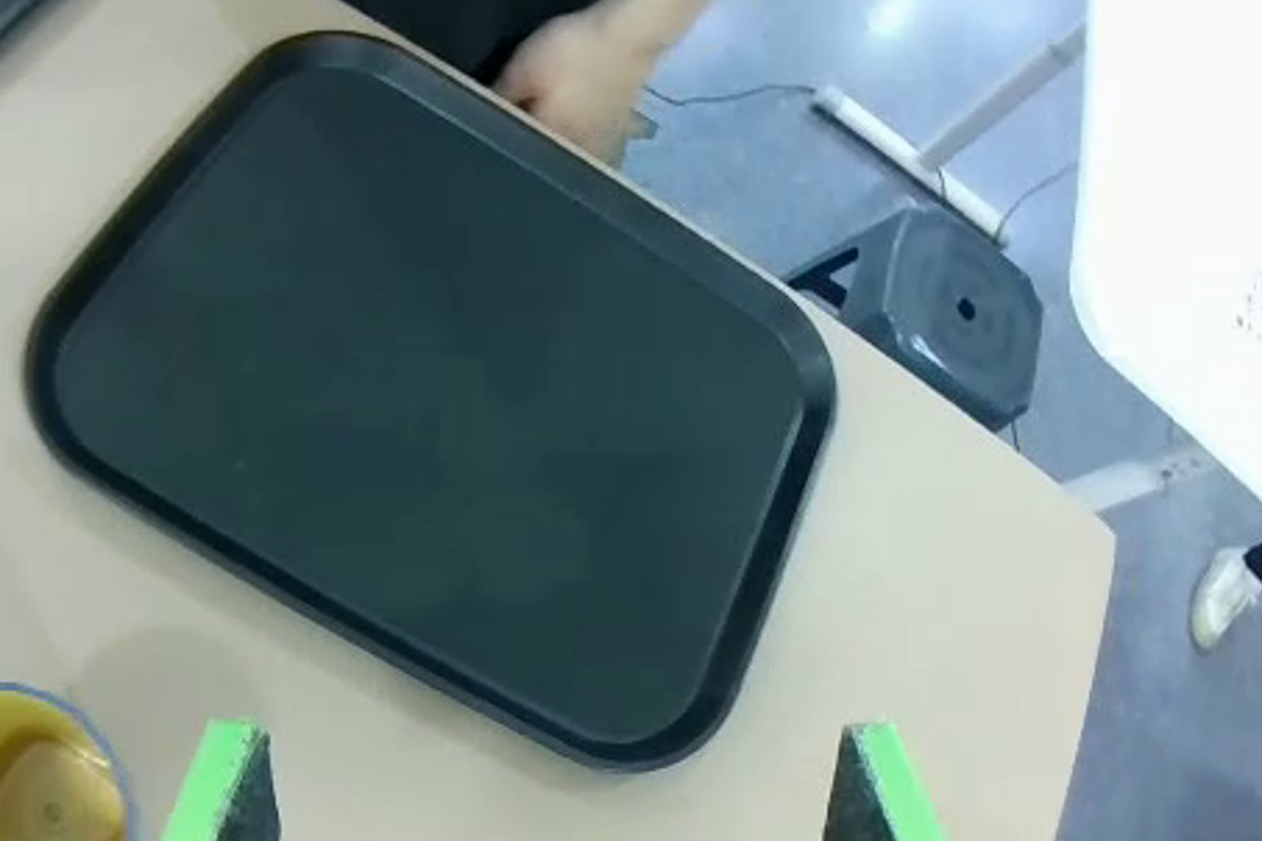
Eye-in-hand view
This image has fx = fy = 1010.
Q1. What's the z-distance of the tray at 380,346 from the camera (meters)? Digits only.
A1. 0.430

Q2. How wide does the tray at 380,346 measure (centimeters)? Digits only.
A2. 33.9

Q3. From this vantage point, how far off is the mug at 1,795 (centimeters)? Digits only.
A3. 25.0

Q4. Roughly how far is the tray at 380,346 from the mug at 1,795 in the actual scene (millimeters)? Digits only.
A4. 247

